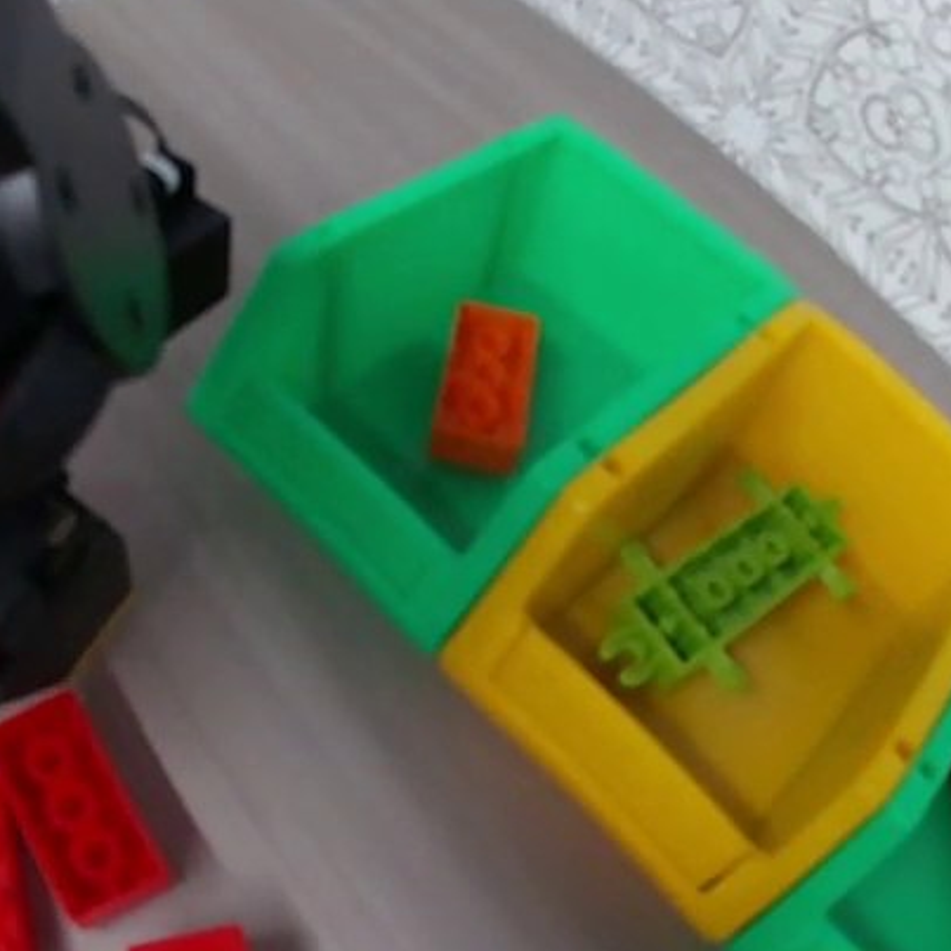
Someone sees this photo reflected in a mirror. Which half, right or left, should they look at to find the lime green lego seen at x=673, y=631? Left.
If a horizontal line sweeps down the photo from its top edge, which would it touch first, the lime green lego seen at x=673, y=631 or the orange brick seen at x=482, y=416? The orange brick.
In the camera view, does sliding the lime green lego seen at x=673, y=631 away from the orange brick seen at x=482, y=416 mean moving it left or right? Right.
